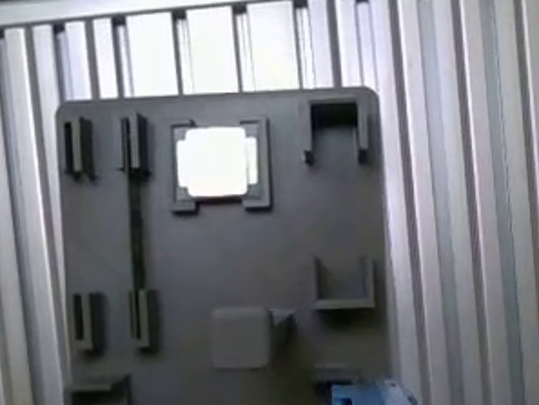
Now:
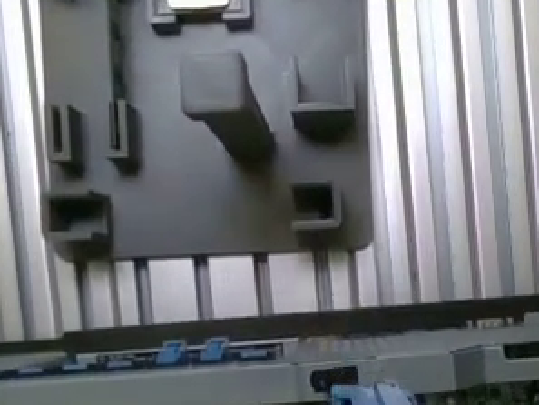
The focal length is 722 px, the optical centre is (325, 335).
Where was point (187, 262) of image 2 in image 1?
out of view
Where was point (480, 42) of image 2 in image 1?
[496, 222]
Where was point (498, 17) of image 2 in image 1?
[514, 196]
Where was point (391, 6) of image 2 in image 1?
[408, 186]
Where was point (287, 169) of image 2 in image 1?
[306, 354]
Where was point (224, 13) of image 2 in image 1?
[243, 200]
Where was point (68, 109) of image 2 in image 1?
[89, 297]
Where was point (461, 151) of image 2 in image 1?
[478, 330]
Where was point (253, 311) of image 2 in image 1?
out of view
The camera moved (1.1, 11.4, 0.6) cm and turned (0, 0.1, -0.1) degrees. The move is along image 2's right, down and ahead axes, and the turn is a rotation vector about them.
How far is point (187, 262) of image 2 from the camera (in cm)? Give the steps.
In image 1: out of view, so can't triangulate
Estimated depth ≈ 46.2 cm
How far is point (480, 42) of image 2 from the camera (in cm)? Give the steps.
In image 1: (496, 222)
Lens distortion: small
With the camera's turn undone = (496, 222) rotated by (0, -0.1, 0.1) degrees = (495, 222)
Parallax in y = 222 - 42 = 180 px
Pixels from centre = 222 - 335 = -113 px
Depth = (focal length * move down - pixels from centre * move ahead) / parallax = (722 * 11.4 - (-113) * 0.6) / 180 = (8230.8 - (-67.8)) / 180 = 8298.6 / 180 = 46.1 cm
